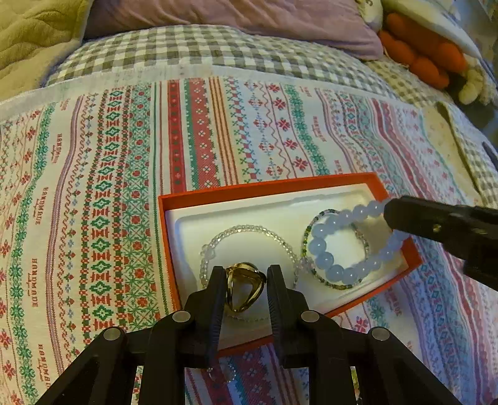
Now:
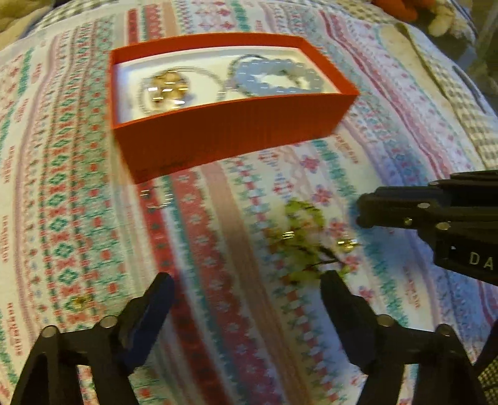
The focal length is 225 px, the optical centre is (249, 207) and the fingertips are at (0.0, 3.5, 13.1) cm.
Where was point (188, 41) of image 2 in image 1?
[254, 189]
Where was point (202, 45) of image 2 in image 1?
[270, 192]
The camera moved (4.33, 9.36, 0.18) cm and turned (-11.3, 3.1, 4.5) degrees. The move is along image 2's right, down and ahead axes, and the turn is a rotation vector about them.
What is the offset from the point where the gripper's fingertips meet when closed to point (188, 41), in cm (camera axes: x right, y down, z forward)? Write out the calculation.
Match in image 1: (254, 189)
Lens distortion: too large to triangulate
Estimated depth ≈ 14.0 cm
Right of the camera ≈ -4.9 cm
Down from the camera ≈ -13.4 cm
Offset = (right, down, depth) − fingertips = (-4.9, -13.4, 14.0) − (0.0, 3.5, 13.1) = (-4.9, -16.9, 0.9) cm
Would the fingertips close on that exact spot? no
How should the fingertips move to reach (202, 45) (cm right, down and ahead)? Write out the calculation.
Match in image 1: (270, 192)
Lens distortion: too large to triangulate
Estimated depth ≈ 14.9 cm
Right of the camera ≈ -3.9 cm
Down from the camera ≈ -13.5 cm
Offset = (right, down, depth) − fingertips = (-3.9, -13.5, 14.9) − (0.0, 3.5, 13.1) = (-3.9, -17.0, 1.8) cm
Would the fingertips close on that exact spot? no
